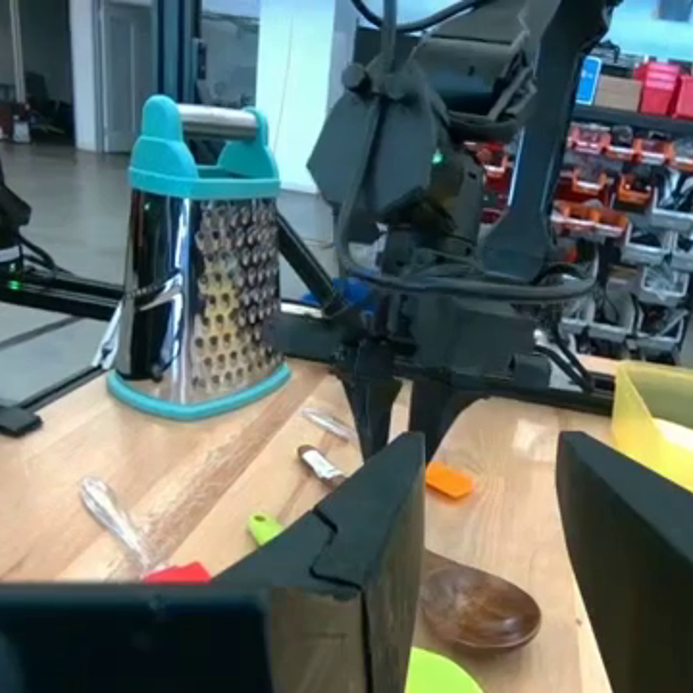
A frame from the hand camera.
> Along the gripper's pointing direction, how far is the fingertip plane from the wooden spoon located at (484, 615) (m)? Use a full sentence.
The wooden spoon located at (484, 615) lies ahead of the gripper tips, along the gripper axis, by 0.164 m.
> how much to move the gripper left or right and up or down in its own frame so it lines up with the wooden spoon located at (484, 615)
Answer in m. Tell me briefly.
The gripper should go 0.019 m right and 0.193 m down.
